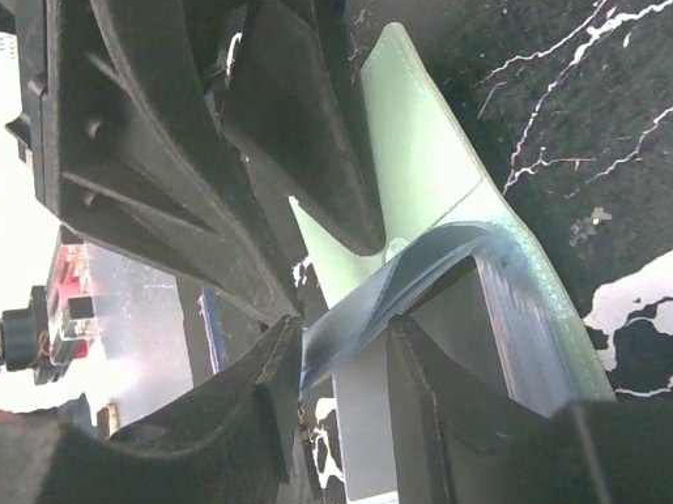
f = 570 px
Tell me the distance from the viewpoint to the spot at (280, 452). [cm] Answer in a sentence.
=> Along the camera's viewing axis, the spot at (280, 452) is 9.9 cm out.
Tell me the distance from the viewpoint to the spot at (82, 110). [cm] Answer in a sentence.
=> Along the camera's viewing axis, the spot at (82, 110) is 14.3 cm out.
Tell me the distance from the viewpoint to the spot at (90, 18). [cm] Answer in a sentence.
=> Along the camera's viewing axis, the spot at (90, 18) is 12.4 cm out.
Tell me the distance from the viewpoint to the spot at (540, 50). [cm] Answer in a sentence.
=> Along the camera's viewing axis, the spot at (540, 50) is 15.1 cm out.
